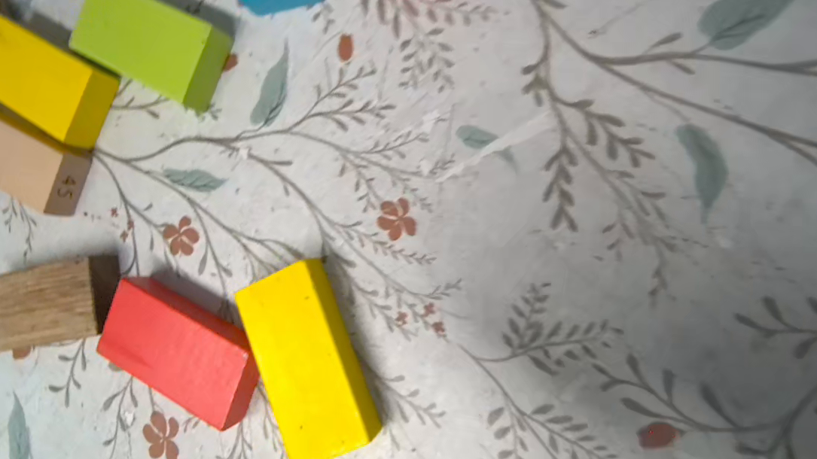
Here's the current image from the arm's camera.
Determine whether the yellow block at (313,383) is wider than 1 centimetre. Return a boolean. True
